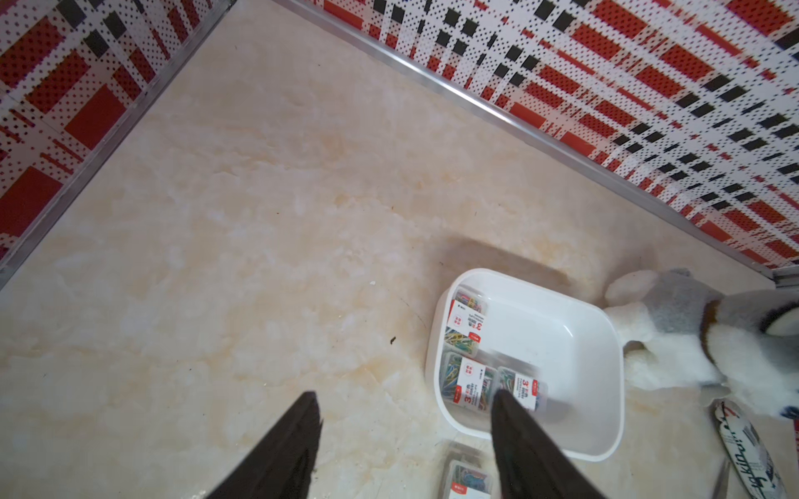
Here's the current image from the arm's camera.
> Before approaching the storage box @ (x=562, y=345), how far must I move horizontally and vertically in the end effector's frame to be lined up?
Right 230 millimeters and down 215 millimeters
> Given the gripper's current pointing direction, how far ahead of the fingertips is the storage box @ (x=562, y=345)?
239 millimeters
